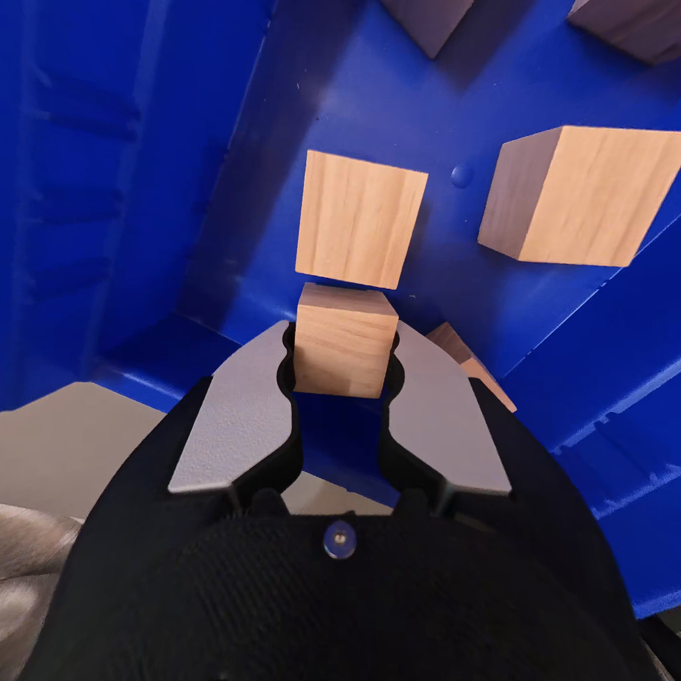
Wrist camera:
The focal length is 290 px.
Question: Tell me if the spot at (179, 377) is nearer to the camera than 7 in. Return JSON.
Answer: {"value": true}

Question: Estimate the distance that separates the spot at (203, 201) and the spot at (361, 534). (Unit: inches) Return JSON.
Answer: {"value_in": 5.4}

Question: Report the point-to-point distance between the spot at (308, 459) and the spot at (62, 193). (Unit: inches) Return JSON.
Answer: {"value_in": 5.1}

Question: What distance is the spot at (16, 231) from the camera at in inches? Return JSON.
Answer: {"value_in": 2.6}

